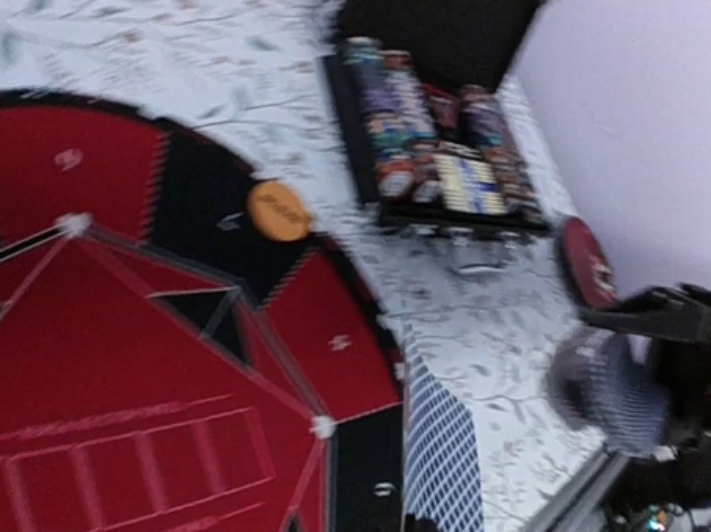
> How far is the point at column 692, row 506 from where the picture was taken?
I'd say 51.4 cm.
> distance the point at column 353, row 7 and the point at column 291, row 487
Roughly 41.9 cm.
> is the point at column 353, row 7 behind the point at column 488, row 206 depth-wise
no
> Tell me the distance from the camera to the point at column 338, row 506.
Depth: 32.7 cm.
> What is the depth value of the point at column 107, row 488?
About 24.0 cm.
